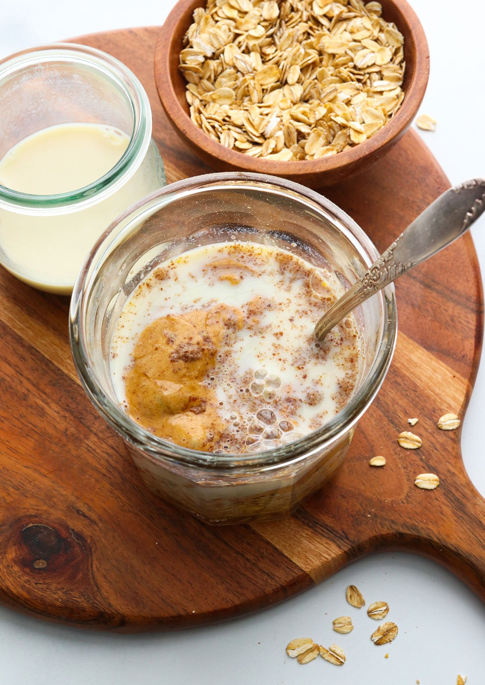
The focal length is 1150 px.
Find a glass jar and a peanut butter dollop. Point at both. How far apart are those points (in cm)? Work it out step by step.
Glass jar: pixel (212, 225), depth ≈ 41.3 cm
Peanut butter dollop: pixel (181, 375), depth ≈ 37.8 cm
Difference in the image plane ≈ 5.3 cm
Depth difference = 41.3 - 37.8 = 3.5 cm
Straight-line distance = sqrt(difference in the image plane^2 + depth difference^2) = sqrt(5.3^2 + 3.5^2) = 6.4 cm
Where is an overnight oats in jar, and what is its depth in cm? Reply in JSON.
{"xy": [229, 343], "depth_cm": 38.6}
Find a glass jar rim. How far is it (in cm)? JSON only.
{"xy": [206, 457], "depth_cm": 34.1}
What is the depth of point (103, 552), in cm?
40.8
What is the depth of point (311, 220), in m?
0.40
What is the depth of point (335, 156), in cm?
42.6
